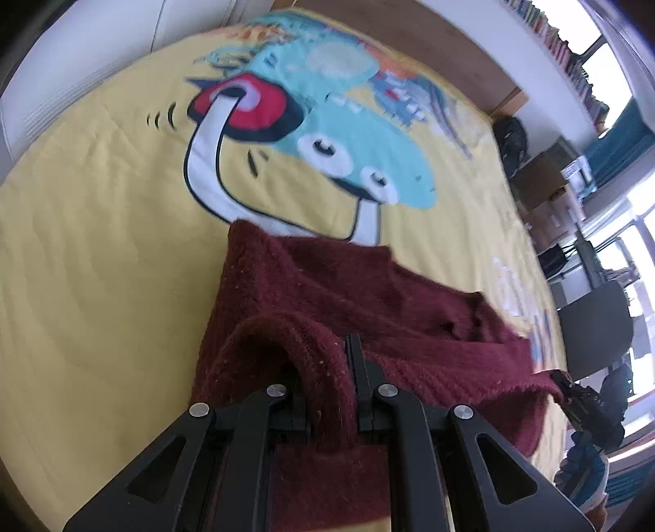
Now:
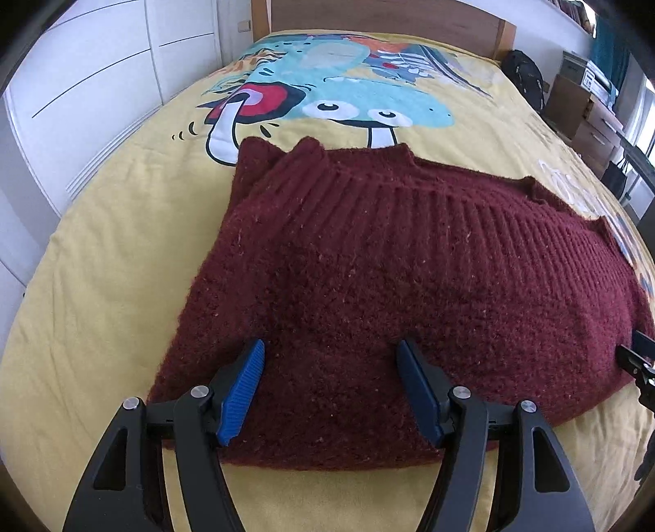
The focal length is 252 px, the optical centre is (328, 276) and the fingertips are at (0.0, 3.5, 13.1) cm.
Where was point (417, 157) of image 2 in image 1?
[395, 261]
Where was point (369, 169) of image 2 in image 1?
[351, 276]
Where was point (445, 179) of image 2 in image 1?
[411, 294]
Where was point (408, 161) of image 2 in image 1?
[386, 269]
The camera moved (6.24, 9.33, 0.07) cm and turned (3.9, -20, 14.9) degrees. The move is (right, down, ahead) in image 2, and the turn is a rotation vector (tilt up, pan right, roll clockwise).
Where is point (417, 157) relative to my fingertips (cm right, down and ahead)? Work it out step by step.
Match in image 1: (395, 261)
Lens distortion: too large to triangulate
Estimated depth: about 22.3 cm
Right of the camera: about 9.1 cm
Down from the camera: about -12.1 cm
From the fingertips = (right, down, depth) - fingertips = (9.1, -12.1, 22.3) - (0.0, 3.5, 13.1) = (9.1, -15.6, 9.2) cm
Between the fingers? no
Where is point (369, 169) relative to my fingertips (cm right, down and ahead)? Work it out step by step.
Match in image 1: (351, 276)
Lens distortion: too large to triangulate
Estimated depth: about 19.6 cm
Right of the camera: about 3.4 cm
Down from the camera: about -9.1 cm
From the fingertips = (right, down, depth) - fingertips = (3.4, -9.1, 19.6) - (0.0, 3.5, 13.1) = (3.4, -12.6, 6.5) cm
Between the fingers? no
